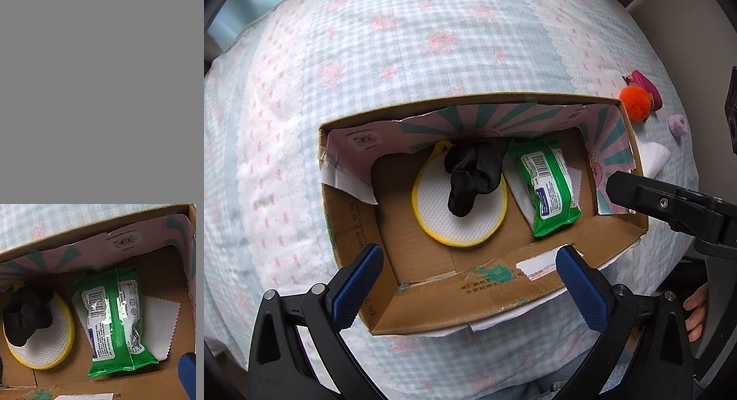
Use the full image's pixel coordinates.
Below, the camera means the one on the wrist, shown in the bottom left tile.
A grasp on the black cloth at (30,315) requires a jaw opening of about 2.3 inches.
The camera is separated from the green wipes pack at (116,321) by 8.1 inches.
